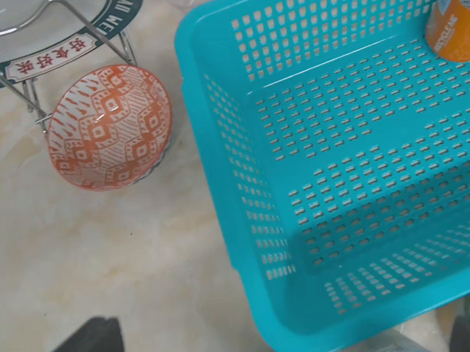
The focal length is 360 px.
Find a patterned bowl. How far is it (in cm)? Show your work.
Pixel: (111, 121)
Edges: (70, 88), (152, 169)
Size in the image = sqrt((152 - 70)^2 + (169 - 88)^2) = 115 px
Real size ≈ 10.8 cm
Depth = focal length * real size / size in the image = 360 * 10.8 / 115 = 33.8 cm
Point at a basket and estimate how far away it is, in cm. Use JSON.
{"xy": [403, 173], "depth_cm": 34.4}
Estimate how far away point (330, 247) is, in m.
0.33
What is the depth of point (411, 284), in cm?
23.5
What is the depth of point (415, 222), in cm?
32.9
